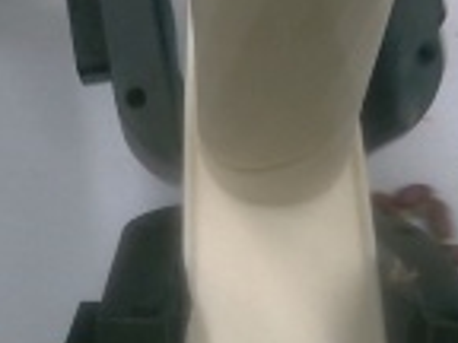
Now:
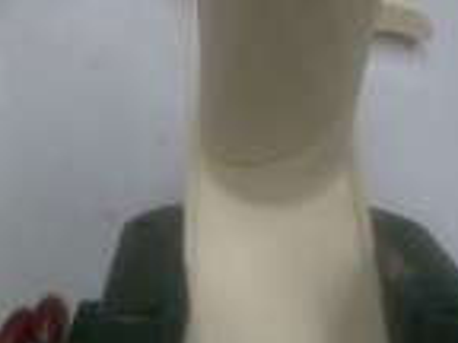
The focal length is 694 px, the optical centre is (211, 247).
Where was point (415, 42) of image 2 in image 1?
out of view
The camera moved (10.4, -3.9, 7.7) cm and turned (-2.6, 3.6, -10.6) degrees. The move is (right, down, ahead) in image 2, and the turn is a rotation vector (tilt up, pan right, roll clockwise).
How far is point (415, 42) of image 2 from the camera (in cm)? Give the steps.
Same point in image 1: out of view, so can't triangulate
Depth ≈ 27.5 cm
